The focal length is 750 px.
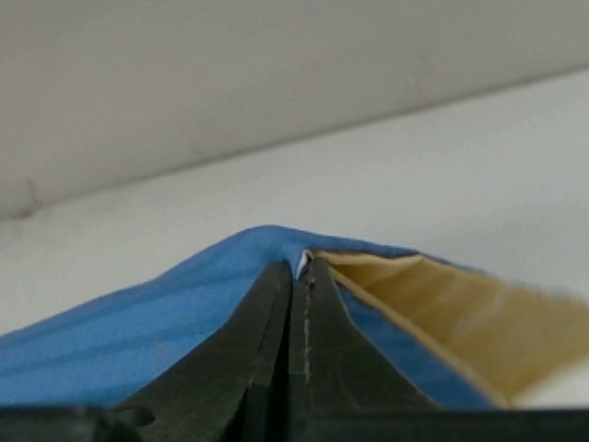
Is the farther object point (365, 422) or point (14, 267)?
point (14, 267)

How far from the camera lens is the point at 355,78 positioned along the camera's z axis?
65.1 cm

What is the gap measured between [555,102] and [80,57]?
0.420m

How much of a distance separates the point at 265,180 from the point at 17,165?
11.26 inches

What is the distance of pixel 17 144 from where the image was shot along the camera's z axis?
79.8 centimetres

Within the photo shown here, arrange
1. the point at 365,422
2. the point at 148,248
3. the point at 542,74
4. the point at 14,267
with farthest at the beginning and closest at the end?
the point at 14,267, the point at 148,248, the point at 542,74, the point at 365,422

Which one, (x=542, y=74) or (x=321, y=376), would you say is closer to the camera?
(x=321, y=376)

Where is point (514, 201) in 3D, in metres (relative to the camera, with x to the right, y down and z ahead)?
(0.175, -0.016, 0.587)

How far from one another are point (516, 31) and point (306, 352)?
1.778ft

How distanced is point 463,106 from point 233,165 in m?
0.253

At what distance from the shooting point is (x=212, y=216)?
0.764 meters

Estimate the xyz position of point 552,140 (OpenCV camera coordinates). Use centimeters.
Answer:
(21.1, -6.6, 59.9)

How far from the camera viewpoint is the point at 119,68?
0.679 metres

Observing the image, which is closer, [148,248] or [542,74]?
[542,74]

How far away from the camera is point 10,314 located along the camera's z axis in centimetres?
84.7

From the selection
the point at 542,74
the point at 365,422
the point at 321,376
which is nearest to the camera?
the point at 365,422

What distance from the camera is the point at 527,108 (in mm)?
629

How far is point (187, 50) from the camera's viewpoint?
649 mm

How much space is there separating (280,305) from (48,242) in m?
0.821

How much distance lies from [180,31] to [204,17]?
29mm

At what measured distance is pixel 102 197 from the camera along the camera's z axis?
873 millimetres

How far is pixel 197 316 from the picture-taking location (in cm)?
18.3

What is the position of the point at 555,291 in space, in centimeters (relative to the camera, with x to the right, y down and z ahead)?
(18.6, 5.0, 52.7)
